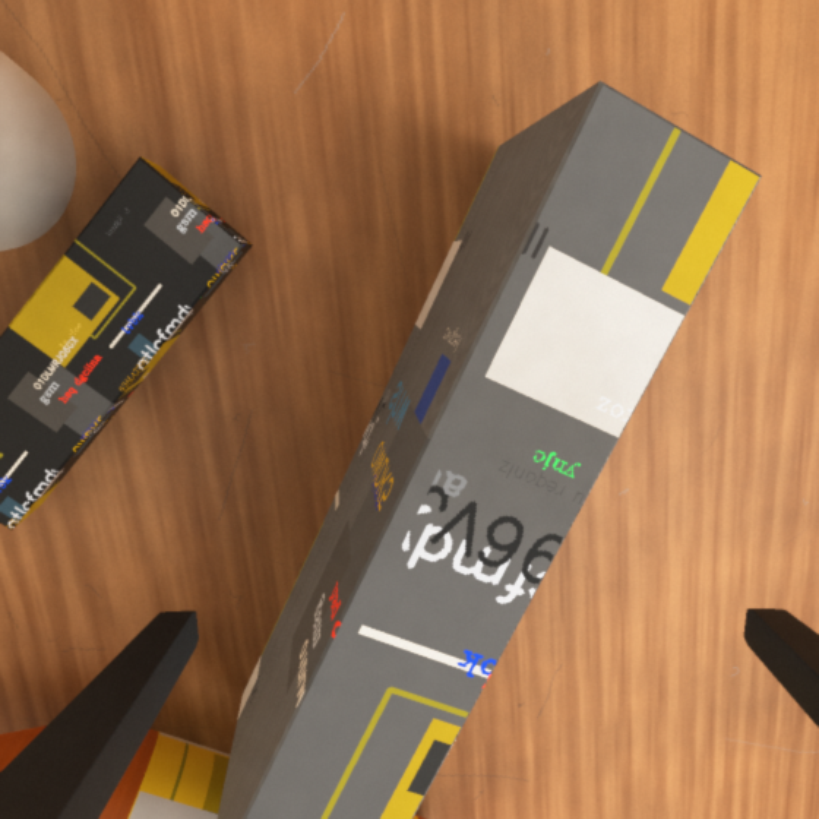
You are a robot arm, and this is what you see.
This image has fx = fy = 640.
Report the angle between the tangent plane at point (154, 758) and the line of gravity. 3°
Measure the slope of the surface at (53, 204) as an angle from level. 85°
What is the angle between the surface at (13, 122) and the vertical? 4°
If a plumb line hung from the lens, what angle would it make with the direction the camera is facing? 15°
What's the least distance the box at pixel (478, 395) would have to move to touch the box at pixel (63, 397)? 0.061 m
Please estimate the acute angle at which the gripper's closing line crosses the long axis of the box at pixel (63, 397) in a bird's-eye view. 48°
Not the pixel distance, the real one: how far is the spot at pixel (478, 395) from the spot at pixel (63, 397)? 0.132 m
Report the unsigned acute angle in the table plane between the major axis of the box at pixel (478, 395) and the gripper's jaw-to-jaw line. 64°
